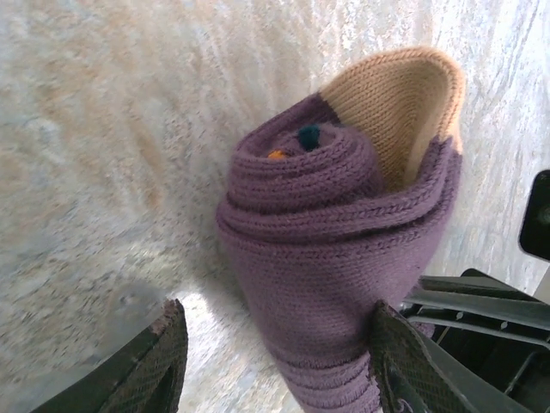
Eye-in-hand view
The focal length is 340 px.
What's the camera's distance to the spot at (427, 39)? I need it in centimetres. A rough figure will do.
It's about 17 centimetres away.

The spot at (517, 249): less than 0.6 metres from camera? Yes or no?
Yes

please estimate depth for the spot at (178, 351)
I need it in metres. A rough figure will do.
The spot at (178, 351) sits about 0.09 metres away.

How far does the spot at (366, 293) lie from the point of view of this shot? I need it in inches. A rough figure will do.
Looks like 3 inches.

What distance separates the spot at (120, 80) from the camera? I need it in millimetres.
It's 86 millimetres away.

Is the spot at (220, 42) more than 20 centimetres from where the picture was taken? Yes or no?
No

